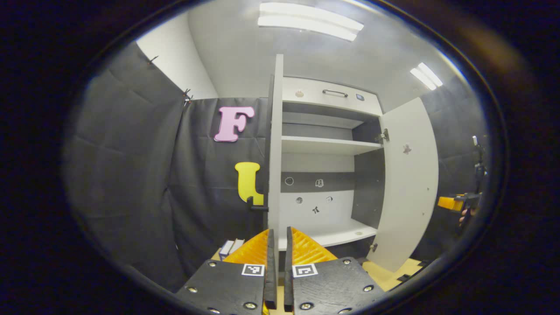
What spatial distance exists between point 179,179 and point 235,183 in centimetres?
37.8

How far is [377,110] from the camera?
1.576ft

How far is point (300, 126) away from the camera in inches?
26.61

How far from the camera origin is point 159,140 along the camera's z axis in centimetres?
69.4

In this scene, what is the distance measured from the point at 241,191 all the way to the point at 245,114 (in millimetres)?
541

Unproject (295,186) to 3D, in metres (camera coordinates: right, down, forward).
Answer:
(0.080, 0.147, 0.636)

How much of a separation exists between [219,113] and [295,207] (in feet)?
2.556

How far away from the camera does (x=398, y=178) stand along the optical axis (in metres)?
0.392

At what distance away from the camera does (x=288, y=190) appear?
2.065 ft

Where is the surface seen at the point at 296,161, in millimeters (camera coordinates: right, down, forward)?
(84, 15, 657)

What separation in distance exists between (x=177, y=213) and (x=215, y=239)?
30.0 cm

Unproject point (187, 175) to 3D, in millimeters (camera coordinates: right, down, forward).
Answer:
(-554, 117, 720)

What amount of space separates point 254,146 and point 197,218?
24.25 inches

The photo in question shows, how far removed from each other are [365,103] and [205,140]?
0.889 m

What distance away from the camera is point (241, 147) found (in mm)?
786

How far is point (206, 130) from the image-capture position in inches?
30.95

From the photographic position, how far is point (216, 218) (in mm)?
686

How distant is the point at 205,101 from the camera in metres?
0.827
